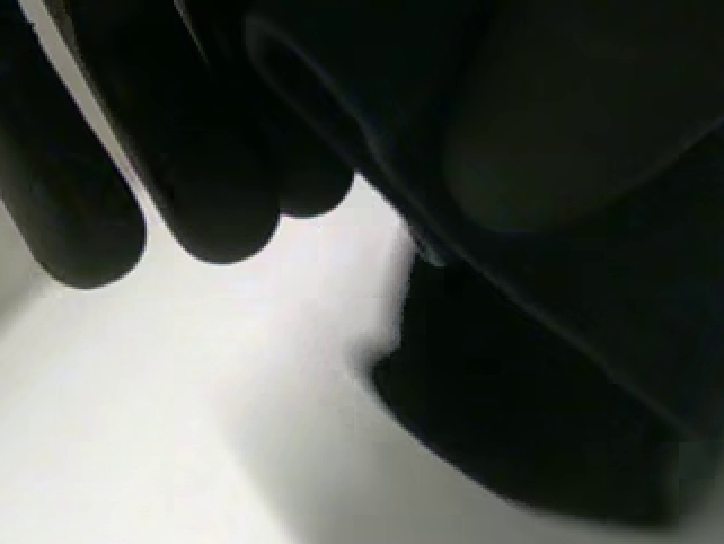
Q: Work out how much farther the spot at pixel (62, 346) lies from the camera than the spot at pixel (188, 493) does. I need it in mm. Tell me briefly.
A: 131 mm.
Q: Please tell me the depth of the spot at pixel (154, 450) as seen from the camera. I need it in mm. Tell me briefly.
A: The depth is 401 mm.
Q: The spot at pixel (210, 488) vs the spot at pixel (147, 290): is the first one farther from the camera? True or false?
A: false
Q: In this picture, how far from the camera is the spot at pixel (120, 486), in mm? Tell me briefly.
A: Maybe 398 mm.
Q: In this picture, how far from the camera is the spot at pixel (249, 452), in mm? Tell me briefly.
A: Around 366 mm.
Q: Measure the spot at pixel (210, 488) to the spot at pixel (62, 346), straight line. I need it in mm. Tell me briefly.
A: About 182 mm, straight-line.
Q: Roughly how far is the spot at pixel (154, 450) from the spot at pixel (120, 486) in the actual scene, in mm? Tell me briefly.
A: Somewhere around 22 mm.
